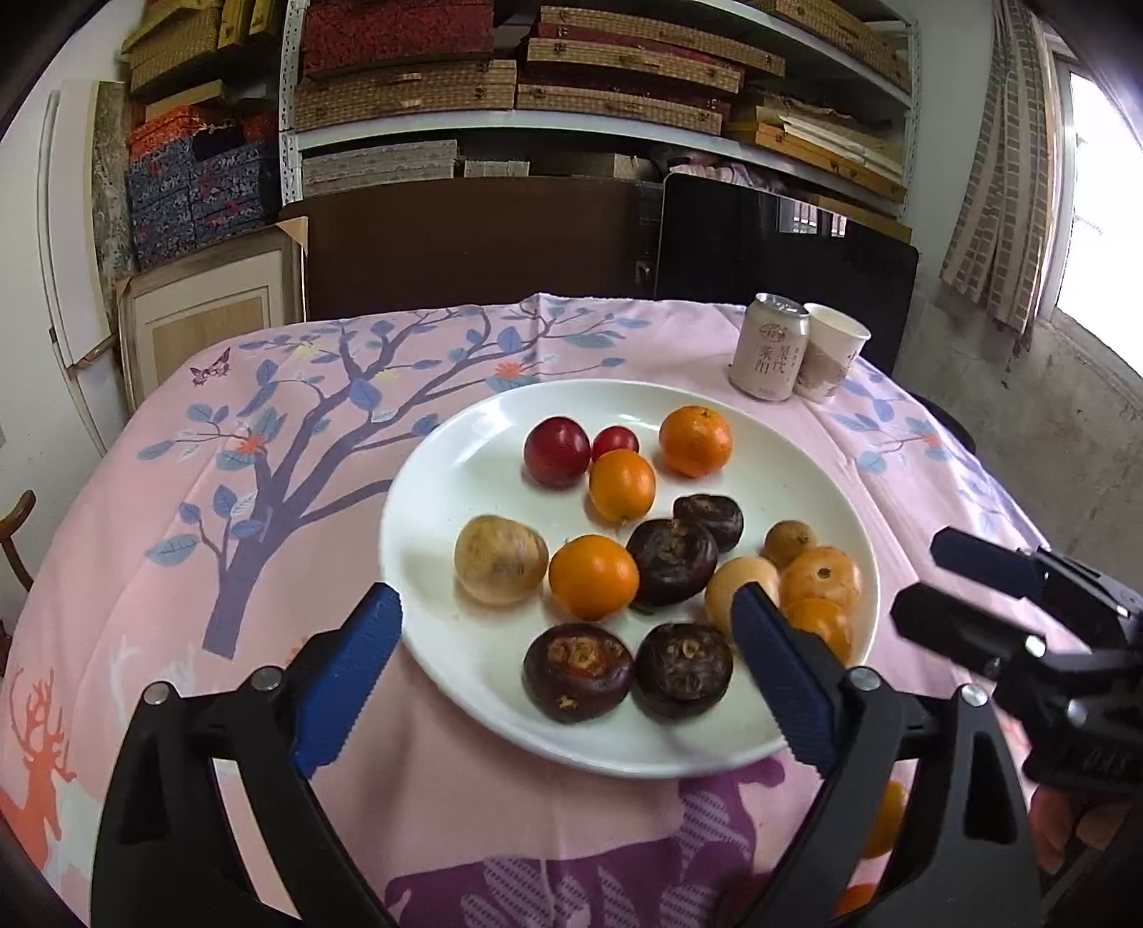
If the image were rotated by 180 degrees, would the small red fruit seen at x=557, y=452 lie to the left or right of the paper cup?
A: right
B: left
A
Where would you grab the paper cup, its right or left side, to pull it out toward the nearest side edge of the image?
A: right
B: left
A
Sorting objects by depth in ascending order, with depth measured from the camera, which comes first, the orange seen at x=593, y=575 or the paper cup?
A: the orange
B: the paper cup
A
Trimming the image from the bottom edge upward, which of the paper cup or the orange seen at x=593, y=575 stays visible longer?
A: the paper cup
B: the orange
A
